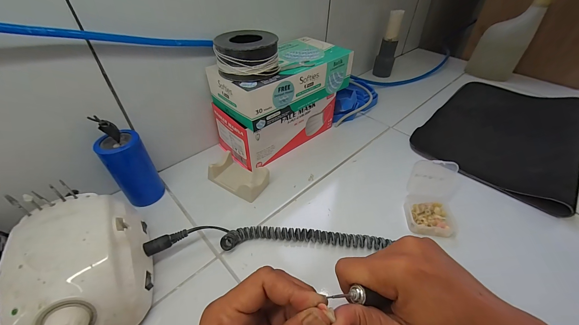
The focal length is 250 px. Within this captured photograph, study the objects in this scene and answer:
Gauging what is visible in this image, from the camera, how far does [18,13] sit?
0.36 m

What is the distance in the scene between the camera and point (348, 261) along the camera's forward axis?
0.678ft

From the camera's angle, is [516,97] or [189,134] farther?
[516,97]

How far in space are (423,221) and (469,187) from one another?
138 mm

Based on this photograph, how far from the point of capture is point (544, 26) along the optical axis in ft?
2.00

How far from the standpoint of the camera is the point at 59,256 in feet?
0.70

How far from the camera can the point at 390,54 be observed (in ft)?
2.07

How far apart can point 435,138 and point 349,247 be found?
28.7 centimetres

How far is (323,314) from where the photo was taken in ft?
0.56

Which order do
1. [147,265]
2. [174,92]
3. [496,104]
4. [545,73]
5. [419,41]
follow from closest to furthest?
[147,265] < [174,92] < [496,104] < [545,73] < [419,41]

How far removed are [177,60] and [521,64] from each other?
34.88 inches

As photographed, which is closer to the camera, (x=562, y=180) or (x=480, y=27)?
(x=562, y=180)

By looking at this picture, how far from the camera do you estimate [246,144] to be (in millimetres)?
365

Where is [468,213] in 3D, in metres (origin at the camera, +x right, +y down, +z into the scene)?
(0.293, 0.083, 0.402)

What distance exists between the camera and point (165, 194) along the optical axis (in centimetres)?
36.9

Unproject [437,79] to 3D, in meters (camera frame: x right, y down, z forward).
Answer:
(0.387, -0.218, 0.641)

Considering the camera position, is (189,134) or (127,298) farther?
(189,134)

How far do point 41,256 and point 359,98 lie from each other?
0.52 m

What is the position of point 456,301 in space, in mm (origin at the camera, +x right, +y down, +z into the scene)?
(114, 95, 167)

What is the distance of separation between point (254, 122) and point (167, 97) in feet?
0.51

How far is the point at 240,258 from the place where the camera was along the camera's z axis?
0.981 ft

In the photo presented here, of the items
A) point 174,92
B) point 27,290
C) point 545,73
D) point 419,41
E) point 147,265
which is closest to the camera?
point 27,290

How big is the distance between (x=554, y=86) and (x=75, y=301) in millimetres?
1040
